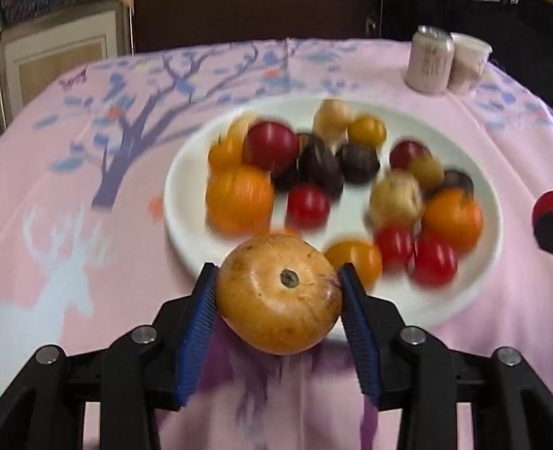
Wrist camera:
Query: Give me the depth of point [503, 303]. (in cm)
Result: 19.7 centimetres
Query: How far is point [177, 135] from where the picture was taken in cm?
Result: 33.4 centimetres
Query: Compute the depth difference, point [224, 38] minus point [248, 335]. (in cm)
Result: 90.2 centimetres
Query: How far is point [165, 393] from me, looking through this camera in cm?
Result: 6.7 centimetres
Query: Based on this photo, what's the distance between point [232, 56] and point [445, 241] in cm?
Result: 45.4 centimetres
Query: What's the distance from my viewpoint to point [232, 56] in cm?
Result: 49.6 centimetres
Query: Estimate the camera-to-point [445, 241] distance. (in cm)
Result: 19.9 centimetres
